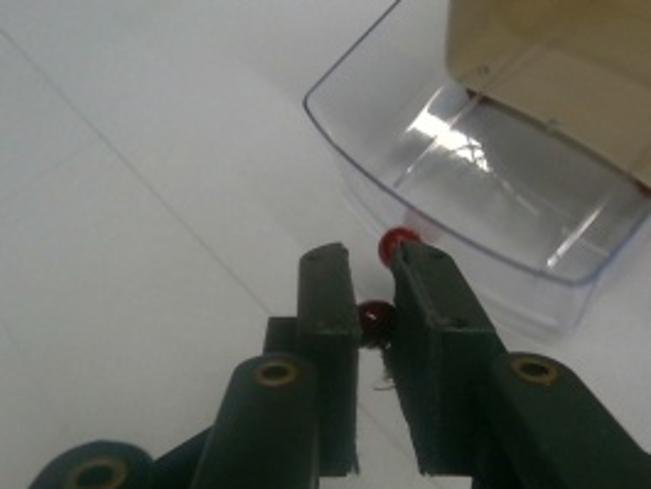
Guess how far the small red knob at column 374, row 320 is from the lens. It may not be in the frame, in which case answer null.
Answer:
Roughly 0.103 m.
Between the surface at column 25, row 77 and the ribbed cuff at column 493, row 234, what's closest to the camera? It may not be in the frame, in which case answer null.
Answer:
null
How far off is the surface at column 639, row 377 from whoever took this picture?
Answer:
Roughly 0.190 m.
